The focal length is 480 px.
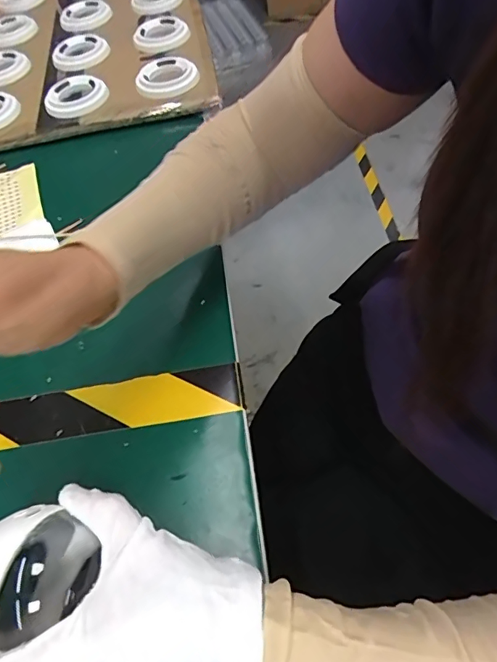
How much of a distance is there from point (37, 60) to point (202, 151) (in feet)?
1.59

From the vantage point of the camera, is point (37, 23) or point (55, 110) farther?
point (37, 23)

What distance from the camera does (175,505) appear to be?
0.984 feet

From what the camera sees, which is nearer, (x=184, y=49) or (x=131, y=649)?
(x=131, y=649)

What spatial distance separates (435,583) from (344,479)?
0.12 m

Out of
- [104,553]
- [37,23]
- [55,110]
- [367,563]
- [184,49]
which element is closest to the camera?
[104,553]

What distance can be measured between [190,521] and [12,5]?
0.89m

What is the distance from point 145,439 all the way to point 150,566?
11.0 centimetres

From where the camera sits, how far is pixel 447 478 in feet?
1.28

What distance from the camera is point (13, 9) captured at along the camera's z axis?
0.78 m

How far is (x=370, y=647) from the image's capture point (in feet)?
0.70

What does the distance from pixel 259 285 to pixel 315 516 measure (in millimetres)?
959

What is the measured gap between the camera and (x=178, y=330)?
383mm

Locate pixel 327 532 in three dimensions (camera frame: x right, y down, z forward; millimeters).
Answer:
(78, 199, 477)

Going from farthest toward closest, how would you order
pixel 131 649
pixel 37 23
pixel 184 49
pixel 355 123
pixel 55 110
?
pixel 37 23 > pixel 184 49 > pixel 55 110 > pixel 355 123 > pixel 131 649

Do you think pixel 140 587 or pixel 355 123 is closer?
pixel 140 587

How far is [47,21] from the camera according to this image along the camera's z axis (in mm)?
719

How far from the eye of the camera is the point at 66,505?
0.24 m

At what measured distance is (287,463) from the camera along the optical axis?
0.50m

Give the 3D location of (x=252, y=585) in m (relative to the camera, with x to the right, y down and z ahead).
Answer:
(0.002, 0.117, 0.222)

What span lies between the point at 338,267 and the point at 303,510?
47.08 inches

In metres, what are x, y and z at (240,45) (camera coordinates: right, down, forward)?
(-0.043, -1.491, 2.518)

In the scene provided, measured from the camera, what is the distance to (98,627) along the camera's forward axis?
7.92 inches
